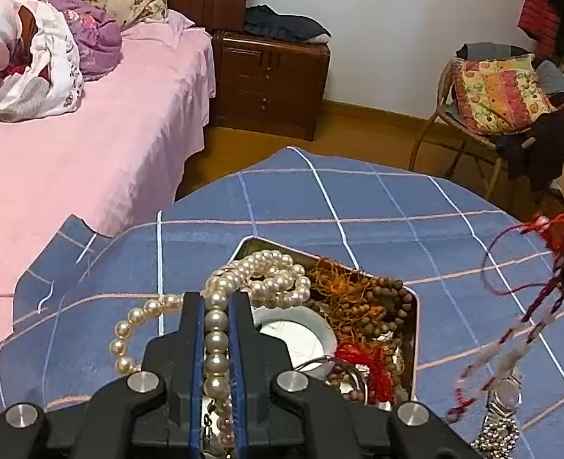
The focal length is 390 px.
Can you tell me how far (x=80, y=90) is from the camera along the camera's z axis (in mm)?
867

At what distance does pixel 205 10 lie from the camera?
5.307 feet

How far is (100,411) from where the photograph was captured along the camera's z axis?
6.6 cm

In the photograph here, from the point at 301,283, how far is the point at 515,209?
2051 mm

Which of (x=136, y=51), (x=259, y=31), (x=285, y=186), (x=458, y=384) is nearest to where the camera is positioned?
(x=458, y=384)

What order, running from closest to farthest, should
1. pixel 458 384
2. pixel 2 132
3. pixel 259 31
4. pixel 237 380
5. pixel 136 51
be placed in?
pixel 237 380, pixel 458 384, pixel 2 132, pixel 136 51, pixel 259 31

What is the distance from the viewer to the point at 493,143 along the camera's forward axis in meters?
1.296

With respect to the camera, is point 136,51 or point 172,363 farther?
point 136,51

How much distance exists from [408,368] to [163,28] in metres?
1.585

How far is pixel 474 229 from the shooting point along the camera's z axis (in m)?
0.458

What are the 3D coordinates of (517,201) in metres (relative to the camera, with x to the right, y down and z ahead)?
(1.297, -0.124, 1.870)

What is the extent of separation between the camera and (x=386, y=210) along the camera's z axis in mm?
451

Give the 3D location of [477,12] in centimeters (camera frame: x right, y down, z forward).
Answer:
(122.4, -122.2, 187.0)

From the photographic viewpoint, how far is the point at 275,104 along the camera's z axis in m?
1.781

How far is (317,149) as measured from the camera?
1860mm

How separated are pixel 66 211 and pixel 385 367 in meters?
0.522

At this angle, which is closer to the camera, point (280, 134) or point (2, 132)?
point (2, 132)

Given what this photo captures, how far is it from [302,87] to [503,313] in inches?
61.54

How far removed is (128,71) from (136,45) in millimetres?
324

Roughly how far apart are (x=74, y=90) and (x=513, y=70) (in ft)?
5.417

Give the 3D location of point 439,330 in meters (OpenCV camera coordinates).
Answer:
(0.146, 0.092, 0.332)

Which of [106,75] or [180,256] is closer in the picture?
[180,256]

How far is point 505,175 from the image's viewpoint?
1329 millimetres
